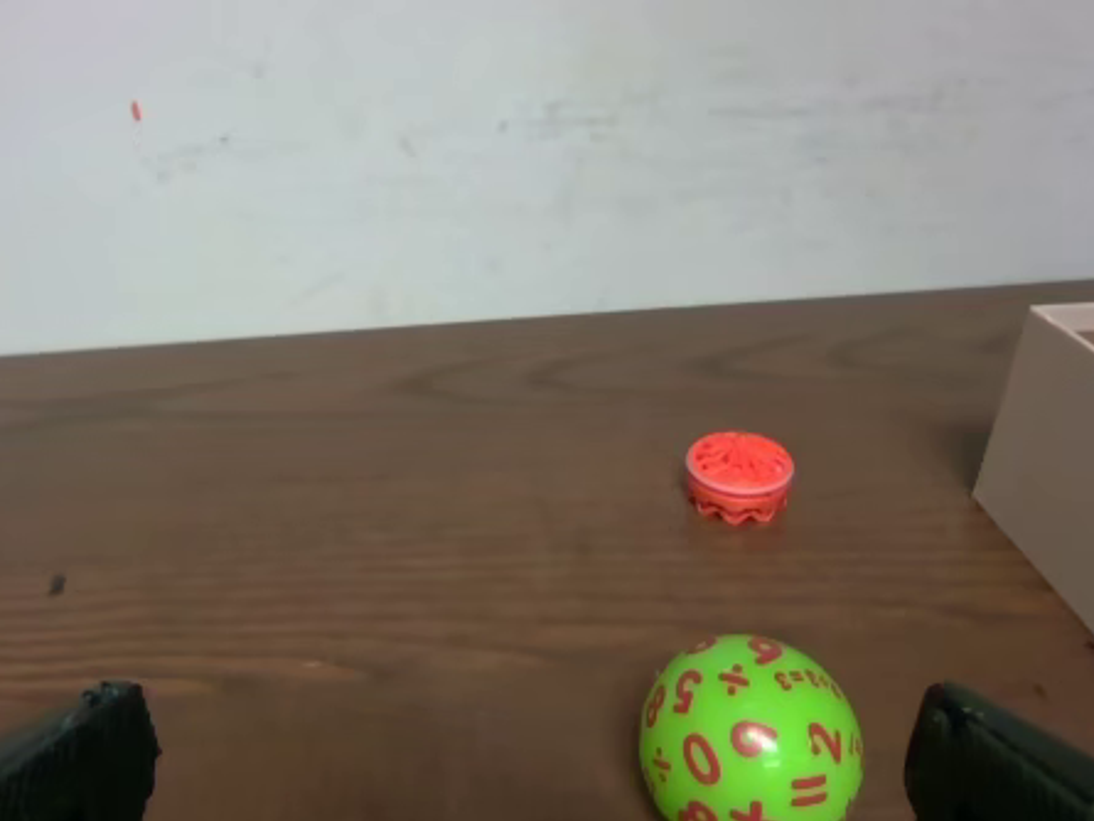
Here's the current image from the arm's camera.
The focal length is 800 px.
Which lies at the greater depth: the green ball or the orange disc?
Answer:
The more distant is the orange disc.
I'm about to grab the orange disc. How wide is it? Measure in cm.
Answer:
roughly 5.0 cm
